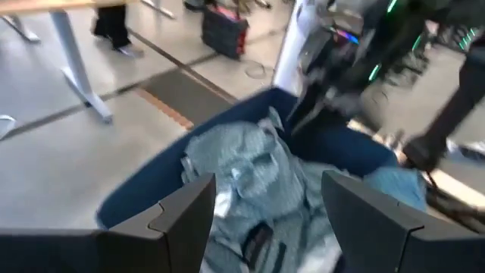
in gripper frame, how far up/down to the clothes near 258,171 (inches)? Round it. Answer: Go 4 inches down.
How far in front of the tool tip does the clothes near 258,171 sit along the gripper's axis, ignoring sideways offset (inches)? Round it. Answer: 9 inches along the approach axis.
